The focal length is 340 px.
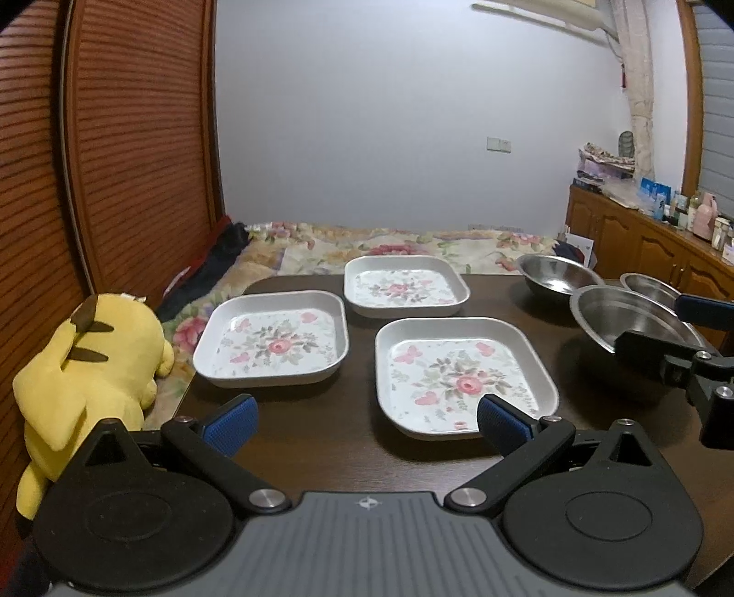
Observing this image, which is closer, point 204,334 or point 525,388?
point 525,388

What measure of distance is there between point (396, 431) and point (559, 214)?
235.7 centimetres

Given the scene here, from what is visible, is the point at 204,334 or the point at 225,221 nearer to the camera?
the point at 204,334

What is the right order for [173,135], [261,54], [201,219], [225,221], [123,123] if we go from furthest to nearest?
[261,54] > [225,221] > [201,219] > [173,135] > [123,123]

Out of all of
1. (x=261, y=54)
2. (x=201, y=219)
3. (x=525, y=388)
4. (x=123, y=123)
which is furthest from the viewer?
(x=261, y=54)

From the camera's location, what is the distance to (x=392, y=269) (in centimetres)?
47.6

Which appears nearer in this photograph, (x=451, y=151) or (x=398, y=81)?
(x=398, y=81)

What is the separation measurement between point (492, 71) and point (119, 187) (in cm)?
206.1

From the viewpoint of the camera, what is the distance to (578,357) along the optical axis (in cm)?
31.6

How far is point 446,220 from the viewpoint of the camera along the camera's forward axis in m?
2.116

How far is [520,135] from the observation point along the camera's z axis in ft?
5.903

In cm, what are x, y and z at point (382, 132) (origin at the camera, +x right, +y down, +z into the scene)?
(6.1, -111.3, 183.6)

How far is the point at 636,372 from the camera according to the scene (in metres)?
0.206

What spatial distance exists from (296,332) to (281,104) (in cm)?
197.2

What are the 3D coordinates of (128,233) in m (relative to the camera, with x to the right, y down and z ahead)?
(-0.618, -0.215, 0.681)

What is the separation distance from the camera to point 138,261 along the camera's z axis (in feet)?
2.431

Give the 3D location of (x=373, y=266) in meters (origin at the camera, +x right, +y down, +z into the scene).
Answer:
(0.002, -0.072, 0.474)

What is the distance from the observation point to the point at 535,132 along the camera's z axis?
70.01 inches

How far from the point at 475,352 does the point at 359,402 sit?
127 mm

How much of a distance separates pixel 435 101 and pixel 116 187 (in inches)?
70.71

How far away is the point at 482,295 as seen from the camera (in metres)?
0.432

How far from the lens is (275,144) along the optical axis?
1.867 meters

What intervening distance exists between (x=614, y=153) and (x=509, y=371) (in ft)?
8.169
